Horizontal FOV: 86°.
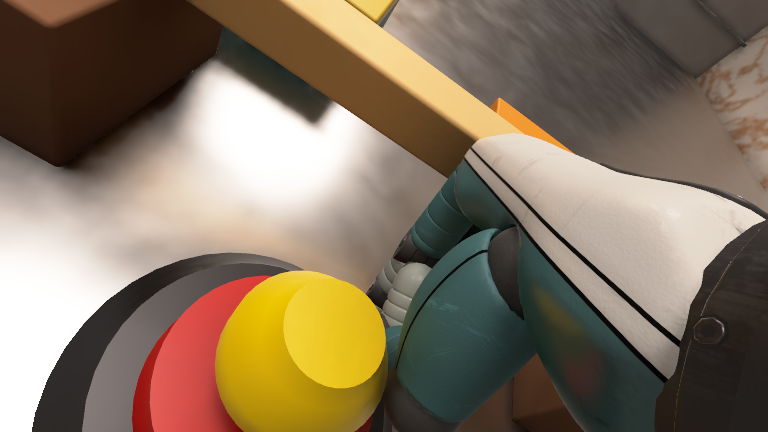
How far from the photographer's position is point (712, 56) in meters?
1.23

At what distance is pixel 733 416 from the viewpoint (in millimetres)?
39

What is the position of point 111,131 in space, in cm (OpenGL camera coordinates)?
(-12.5, 3.9, -19.1)

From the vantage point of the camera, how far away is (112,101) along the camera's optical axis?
177 millimetres

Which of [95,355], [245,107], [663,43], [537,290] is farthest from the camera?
[663,43]

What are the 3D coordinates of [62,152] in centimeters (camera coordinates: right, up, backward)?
(-12.7, 2.5, -16.5)

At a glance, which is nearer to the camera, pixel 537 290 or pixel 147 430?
pixel 537 290

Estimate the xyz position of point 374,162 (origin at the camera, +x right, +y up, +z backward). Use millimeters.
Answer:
(-6, 35, -275)

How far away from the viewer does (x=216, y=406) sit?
0.11 meters

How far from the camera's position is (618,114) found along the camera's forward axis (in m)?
0.63

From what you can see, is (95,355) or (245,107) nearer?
(95,355)

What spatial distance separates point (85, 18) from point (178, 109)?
0.279 ft

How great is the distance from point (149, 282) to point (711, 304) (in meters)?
0.16

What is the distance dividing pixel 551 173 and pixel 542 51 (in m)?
0.60

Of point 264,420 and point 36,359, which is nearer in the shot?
point 264,420

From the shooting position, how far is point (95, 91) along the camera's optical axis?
16.1 centimetres

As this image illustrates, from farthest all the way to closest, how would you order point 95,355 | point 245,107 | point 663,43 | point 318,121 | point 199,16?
1. point 663,43
2. point 318,121
3. point 245,107
4. point 199,16
5. point 95,355

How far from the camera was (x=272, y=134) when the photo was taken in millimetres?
242

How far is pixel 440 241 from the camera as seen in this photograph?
0.15 meters

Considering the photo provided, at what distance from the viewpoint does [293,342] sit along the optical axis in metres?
0.09

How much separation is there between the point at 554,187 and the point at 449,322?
1.41 inches

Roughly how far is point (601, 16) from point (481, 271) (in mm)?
1183

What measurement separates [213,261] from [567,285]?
0.446 feet
